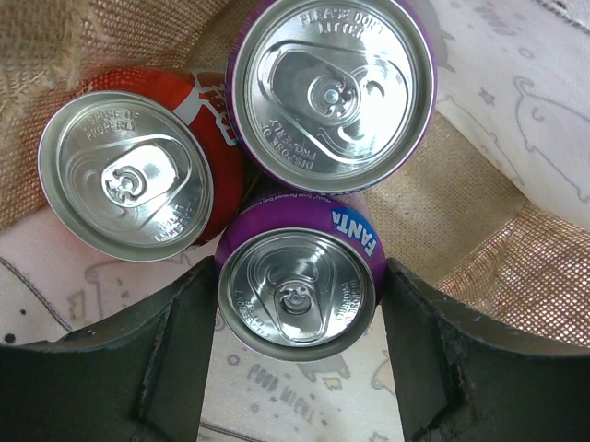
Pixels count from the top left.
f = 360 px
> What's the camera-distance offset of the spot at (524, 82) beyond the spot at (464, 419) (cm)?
The front-to-back separation from the spot at (464, 419) back to the spot at (524, 82) is 4.8 centimeters.
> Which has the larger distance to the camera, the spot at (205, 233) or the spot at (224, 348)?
Of the spot at (205, 233) and the spot at (224, 348), the camera is farther from the spot at (224, 348).
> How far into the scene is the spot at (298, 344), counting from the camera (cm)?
The spot at (298, 344) sits 12.8 centimeters from the camera.
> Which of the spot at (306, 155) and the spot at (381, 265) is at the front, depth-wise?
Of the spot at (306, 155) and the spot at (381, 265), the camera is closer to the spot at (306, 155).
